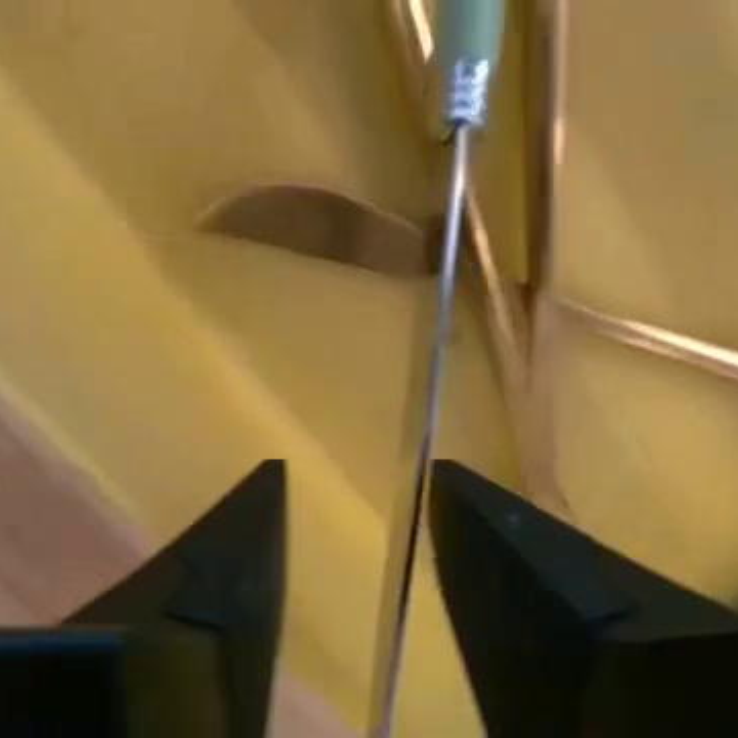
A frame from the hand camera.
The up/down offset of the thin metal shaft seen at <445, 302> from the tool axis, in the tool frame, is 1.6 cm up.
In the gripper's camera frame, the direction toward the olive handle seen at <470, 31> is up.
Along the tool axis, the olive handle seen at <470, 31> sits beyond the tool tip by 4.8 cm.
From the hand's current position, the olive handle seen at <470, 31> is to the right.
The left/right gap between the gripper fingers and the thin metal shaft seen at <445, 302> measures 2.3 cm to the right.
In the pointing direction, the distance still to close between the jaws and the thin metal shaft seen at <445, 302> is 5.3 cm.
